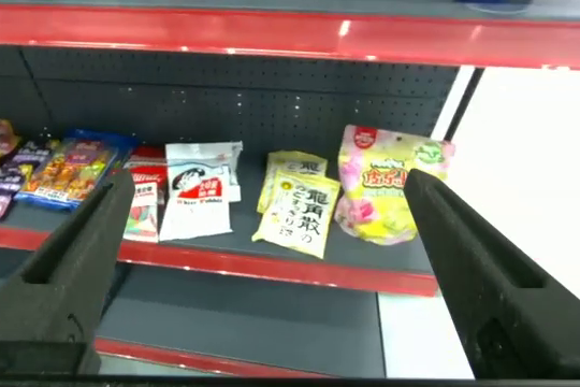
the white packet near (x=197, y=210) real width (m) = 0.117
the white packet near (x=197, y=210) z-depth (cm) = 69.7
